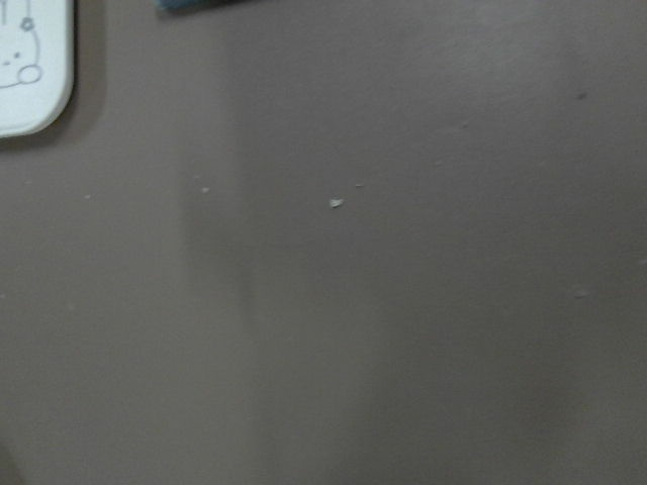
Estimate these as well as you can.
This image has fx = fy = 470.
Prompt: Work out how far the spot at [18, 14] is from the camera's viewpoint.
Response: 29.8 cm.

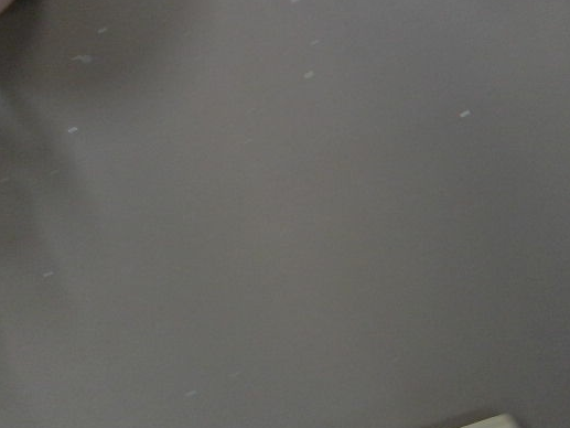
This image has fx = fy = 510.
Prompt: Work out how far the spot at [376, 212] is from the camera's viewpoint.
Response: 38.2 cm.

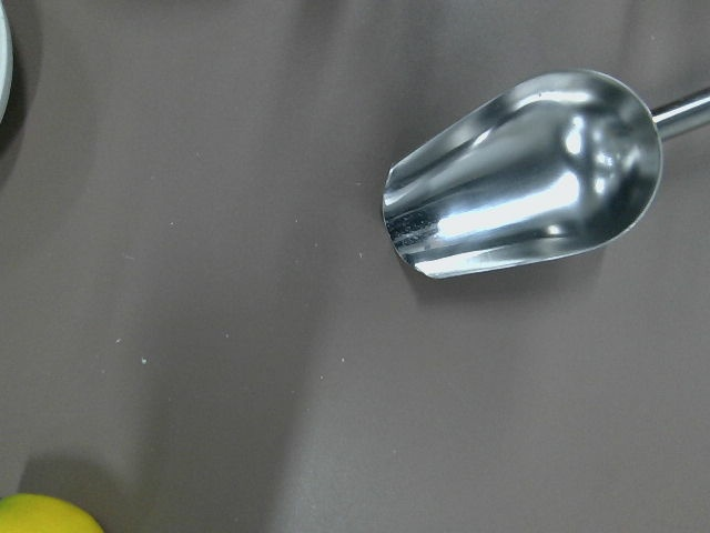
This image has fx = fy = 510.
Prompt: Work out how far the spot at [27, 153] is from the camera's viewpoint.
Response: 31.1 cm.

